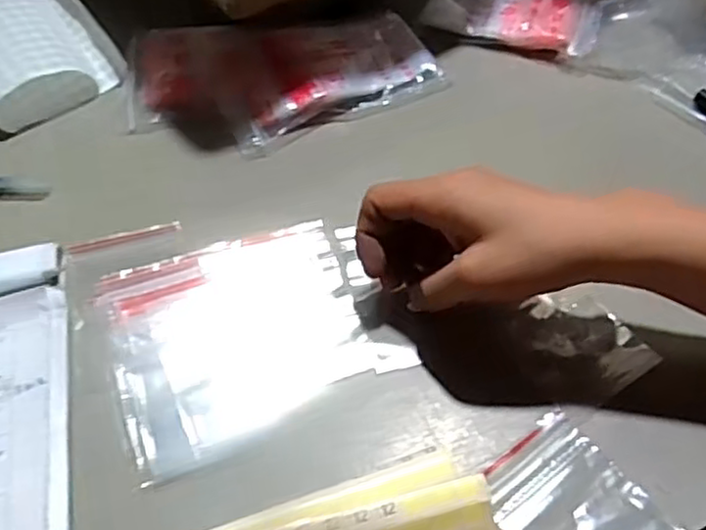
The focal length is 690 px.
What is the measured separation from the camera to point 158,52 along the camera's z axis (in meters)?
0.55

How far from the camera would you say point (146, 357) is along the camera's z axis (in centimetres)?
40.4

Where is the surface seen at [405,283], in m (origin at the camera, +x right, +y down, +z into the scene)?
(0.032, 0.011, 0.411)

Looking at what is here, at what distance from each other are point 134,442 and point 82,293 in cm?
11.0

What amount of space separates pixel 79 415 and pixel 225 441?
0.08m

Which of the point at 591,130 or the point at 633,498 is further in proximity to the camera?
the point at 591,130

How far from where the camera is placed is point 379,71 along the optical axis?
1.743ft

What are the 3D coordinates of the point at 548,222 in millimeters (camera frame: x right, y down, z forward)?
(94, -20, 327)

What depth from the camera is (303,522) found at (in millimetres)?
289

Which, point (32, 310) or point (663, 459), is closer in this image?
point (663, 459)

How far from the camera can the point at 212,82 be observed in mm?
526

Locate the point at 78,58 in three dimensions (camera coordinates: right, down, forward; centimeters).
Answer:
(-20.5, -15.6, 54.7)

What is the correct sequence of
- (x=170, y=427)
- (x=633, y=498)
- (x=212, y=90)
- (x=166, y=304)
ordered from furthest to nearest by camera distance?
1. (x=212, y=90)
2. (x=166, y=304)
3. (x=170, y=427)
4. (x=633, y=498)

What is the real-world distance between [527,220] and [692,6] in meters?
0.33

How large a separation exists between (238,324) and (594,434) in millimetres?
211

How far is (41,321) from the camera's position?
41.4cm

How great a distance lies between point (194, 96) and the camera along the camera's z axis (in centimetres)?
52.4

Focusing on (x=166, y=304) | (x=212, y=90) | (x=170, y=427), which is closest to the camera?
(x=170, y=427)

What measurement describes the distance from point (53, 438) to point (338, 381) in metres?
0.15

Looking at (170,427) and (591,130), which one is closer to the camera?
(170,427)

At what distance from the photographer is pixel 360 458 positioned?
37.0cm

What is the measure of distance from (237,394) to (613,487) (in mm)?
205

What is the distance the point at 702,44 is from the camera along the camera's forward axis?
52.3cm
